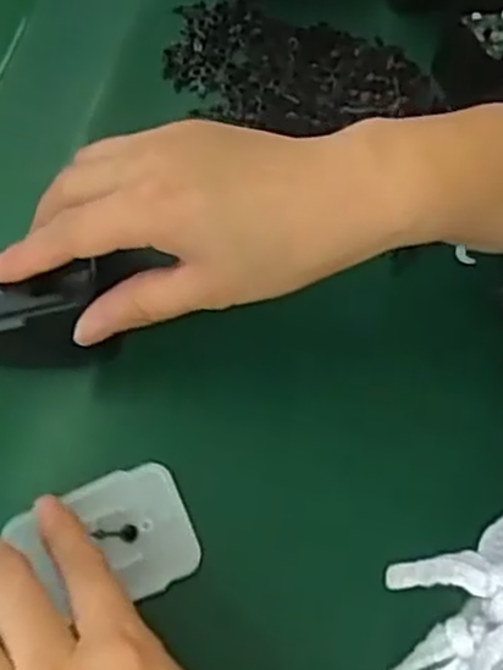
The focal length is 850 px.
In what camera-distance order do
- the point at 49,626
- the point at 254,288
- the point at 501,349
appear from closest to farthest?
the point at 49,626
the point at 254,288
the point at 501,349

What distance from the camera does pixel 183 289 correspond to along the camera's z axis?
0.31 meters

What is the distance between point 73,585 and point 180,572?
59mm

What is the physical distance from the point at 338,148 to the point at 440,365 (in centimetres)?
11.8

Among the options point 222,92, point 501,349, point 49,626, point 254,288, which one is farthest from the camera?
point 222,92

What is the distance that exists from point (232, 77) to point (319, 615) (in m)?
0.25

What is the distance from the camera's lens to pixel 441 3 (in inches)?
17.08

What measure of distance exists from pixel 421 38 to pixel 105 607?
0.32 m

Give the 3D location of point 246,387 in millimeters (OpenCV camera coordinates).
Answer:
(-3, 22, 382)

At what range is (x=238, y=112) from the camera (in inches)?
16.45

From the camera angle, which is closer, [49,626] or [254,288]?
[49,626]

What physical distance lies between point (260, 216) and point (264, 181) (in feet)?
0.04

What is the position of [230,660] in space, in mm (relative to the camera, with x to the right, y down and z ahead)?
(-10, 129, 362)

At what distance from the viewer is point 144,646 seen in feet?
0.88

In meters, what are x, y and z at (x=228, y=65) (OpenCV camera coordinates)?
(-0.011, -0.138, 0.424)

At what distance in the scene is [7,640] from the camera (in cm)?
26.7

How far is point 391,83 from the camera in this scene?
0.43 m

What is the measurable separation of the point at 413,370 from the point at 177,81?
0.18m

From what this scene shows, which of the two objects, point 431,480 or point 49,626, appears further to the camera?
point 431,480

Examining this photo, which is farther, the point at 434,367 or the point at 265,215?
the point at 434,367

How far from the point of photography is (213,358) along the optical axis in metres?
0.38

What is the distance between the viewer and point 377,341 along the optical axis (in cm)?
37.9

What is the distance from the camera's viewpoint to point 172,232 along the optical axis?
0.969 feet
